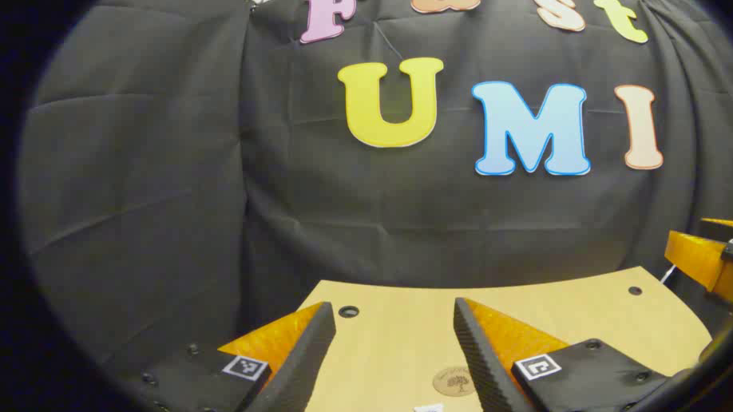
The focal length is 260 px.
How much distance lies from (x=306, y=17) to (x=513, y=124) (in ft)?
2.992

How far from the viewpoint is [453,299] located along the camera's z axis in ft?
2.192

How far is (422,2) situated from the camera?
2.003ft

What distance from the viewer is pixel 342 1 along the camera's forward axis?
67.0cm

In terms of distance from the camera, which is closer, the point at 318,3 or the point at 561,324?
the point at 561,324

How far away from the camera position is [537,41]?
0.527 m

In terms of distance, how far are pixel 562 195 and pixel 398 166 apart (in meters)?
0.528

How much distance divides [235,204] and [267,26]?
2.795 feet

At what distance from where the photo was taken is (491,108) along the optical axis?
2.034 ft

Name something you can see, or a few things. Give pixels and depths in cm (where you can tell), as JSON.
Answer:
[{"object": "wooden desktop", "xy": [397, 343], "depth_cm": 52.6}, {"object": "round brown coaster", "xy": [454, 381]}]

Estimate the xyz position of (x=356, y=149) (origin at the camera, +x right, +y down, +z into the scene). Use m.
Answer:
(-0.032, -0.191, 0.742)

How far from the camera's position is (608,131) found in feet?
1.659

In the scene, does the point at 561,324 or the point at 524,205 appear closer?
the point at 561,324

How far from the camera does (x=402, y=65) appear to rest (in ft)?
2.169

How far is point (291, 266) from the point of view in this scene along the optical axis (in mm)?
854

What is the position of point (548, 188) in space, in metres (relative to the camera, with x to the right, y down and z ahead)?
(0.540, -0.051, 0.613)

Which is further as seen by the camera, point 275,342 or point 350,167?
point 350,167

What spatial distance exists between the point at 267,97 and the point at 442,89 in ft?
2.008
